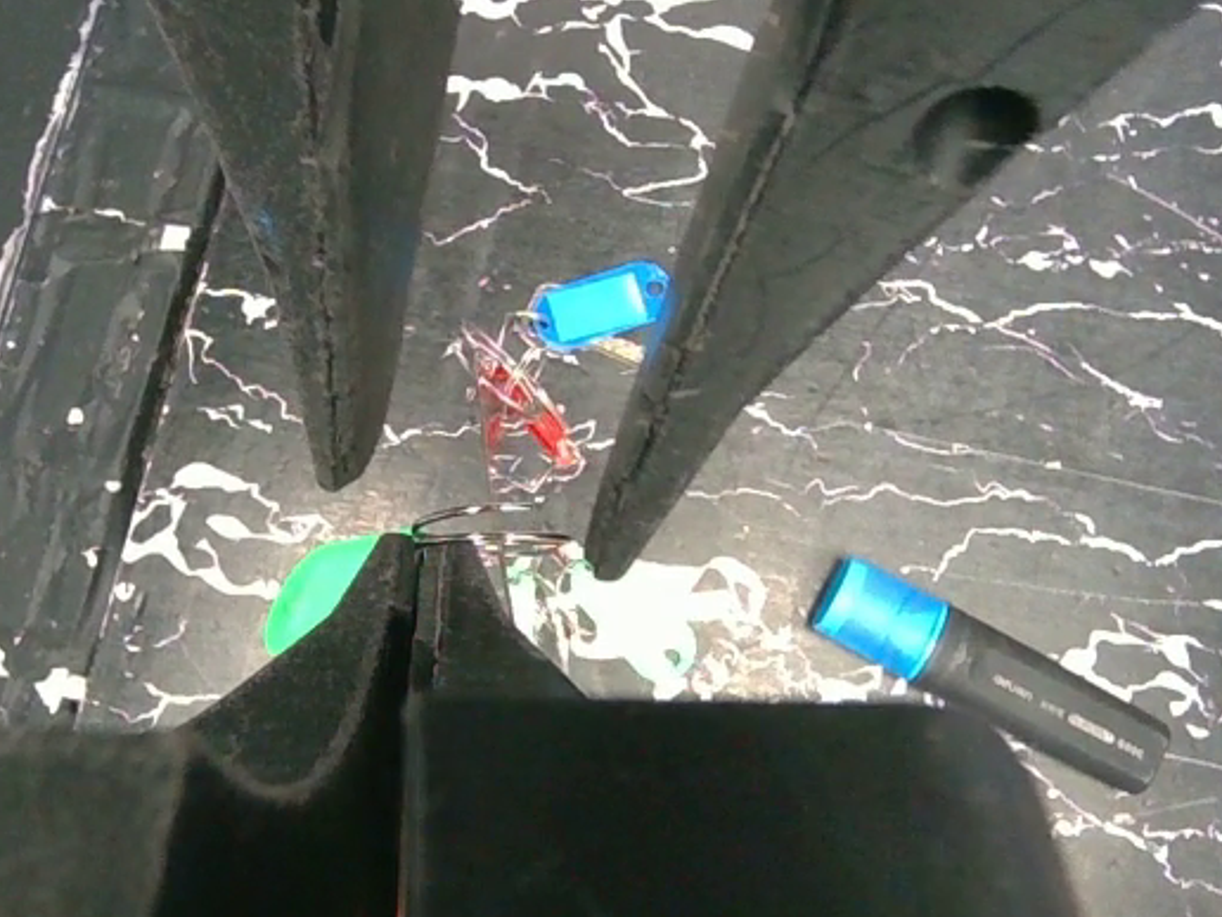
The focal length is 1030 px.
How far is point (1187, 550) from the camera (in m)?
0.318
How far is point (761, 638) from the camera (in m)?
0.328
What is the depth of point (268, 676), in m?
0.091
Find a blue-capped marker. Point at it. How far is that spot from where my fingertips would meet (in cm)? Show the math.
Where the fingertips would meet: pixel (423, 559), depth ≈ 14.9 cm
Blue-capped marker: pixel (877, 614), depth ≈ 31.1 cm
Forward = object depth − fingertip depth = 31.1 − 14.9 = 16.2 cm
Right of the fingertips ≈ 12.9 cm
Down from the fingertips ≈ 3.6 cm
Straight-line distance = √(forward² + right² + down²) = √(16.2² + 12.9² + 3.6²) = 21.0 cm
